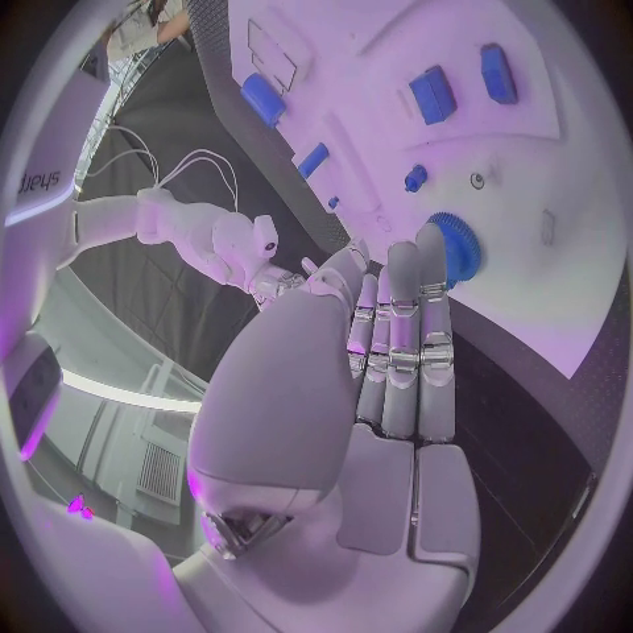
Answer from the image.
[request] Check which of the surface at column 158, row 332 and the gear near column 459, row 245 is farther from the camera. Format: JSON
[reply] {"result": "surface at column 158, row 332"}
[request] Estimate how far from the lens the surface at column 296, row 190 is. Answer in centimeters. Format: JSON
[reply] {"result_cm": 43.5}
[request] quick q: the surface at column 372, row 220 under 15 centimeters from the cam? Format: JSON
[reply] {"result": false}
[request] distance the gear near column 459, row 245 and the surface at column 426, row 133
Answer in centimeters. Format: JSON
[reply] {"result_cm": 7.7}
